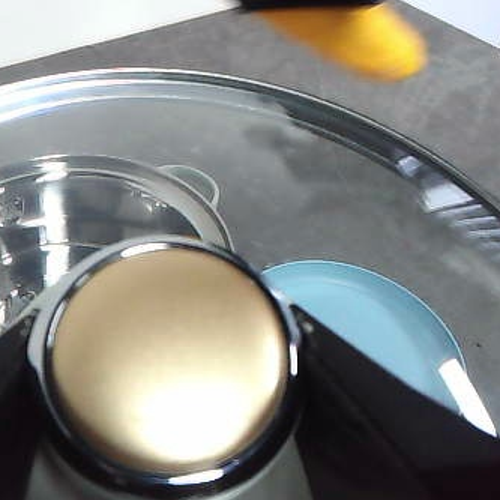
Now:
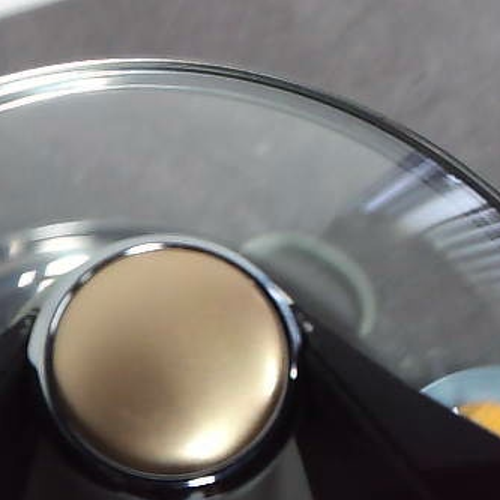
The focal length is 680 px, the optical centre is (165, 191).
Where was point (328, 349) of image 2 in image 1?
on the gripper
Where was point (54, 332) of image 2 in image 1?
moved
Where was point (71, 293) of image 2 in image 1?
moved
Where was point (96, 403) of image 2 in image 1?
moved
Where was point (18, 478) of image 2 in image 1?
on the gripper
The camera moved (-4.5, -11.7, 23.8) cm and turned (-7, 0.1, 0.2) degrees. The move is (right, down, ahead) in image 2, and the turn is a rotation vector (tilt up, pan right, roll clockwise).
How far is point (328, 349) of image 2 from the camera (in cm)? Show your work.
In image 1: it moves with the camera, so can't triangulate
Depth: about 10.9 cm
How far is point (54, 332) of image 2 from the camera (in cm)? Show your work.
In image 1: it moved, so can't triangulate
Depth: about 10.4 cm
